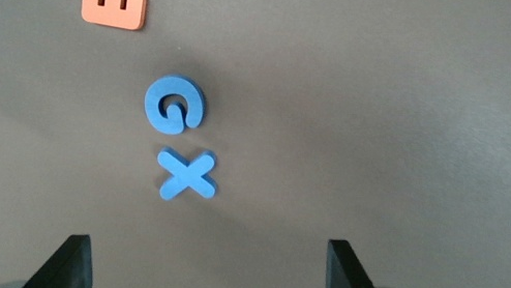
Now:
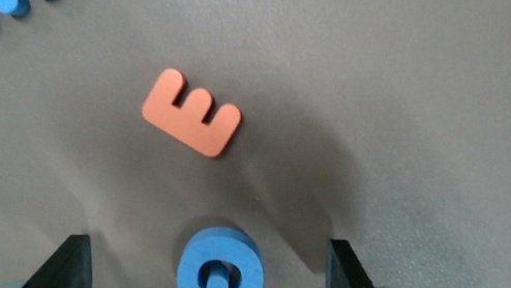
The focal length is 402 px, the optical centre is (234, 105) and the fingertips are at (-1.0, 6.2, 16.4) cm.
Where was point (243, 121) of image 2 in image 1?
[150, 0]
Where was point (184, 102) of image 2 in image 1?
[104, 0]
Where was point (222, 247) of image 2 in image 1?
[166, 85]
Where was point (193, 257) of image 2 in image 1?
[151, 98]
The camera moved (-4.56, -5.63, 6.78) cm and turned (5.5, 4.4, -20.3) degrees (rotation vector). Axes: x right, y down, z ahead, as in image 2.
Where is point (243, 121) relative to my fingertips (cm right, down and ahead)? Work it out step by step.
In image 1: (150, 0)
Lens distortion: small
Without the rotation = (150, 0) rotated by (-5.5, -4.4, 20.3) degrees = (155, 11)
Shift in y = 11 - 121 = -110 px
Pixels from centre = 11 - 105 = -94 px
Depth = (focal length · move down - pixels from centre · move ahead) / shift = (402 · (-5.63) - (-94) · 6.78) / (-110) = (-2263.26 - (-637.32)) / (-110) = -1625.94 / (-110) = 14.8 cm
Right of the camera = (x - centre x) · depth / focal length = (243 - 234) · 14.8 / 402 = 0.3 cm
Down from the camera = (y - centre y) · depth / focal length = (121 - 105) · 14.8 / 402 = 0.6 cm
From the fingertips = (right, down, depth) - fingertips = (0.3, 0.6, 14.8) - (-1.0, 6.2, 16.4) = (1.3, -5.6, -1.6) cm
Between the fingers? no
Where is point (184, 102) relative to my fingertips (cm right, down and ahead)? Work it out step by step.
In image 1: (104, 0)
Lens distortion: small
Without the rotation = (104, 0) rotated by (-5.5, -4.4, 20.3) degrees = (112, -6)
Shift in y = -6 - 102 = -108 px
Pixels from centre = -6 - 105 = -111 px
Depth = (focal length · move down - pixels from centre · move ahead) / shift = (402 · (-5.63) - (-111) · 6.78) / (-108) = (-2263.26 - (-752.58)) / (-108) = -1510.68 / (-108) = 14.0 cm
Right of the camera = (x - centre x) · depth / focal length = (184 - 234) · 14.0 / 402 = -1.7 cm
Down from the camera = (y - centre y) · depth / focal length = (102 - 105) · 14.0 / 402 = -0.1 cm
From the fingertips = (right, down, depth) - fingertips = (-1.7, -0.1, 14.0) - (-1.0, 6.2, 16.4) = (-0.7, -6.3, -2.4) cm
Between the fingers? no
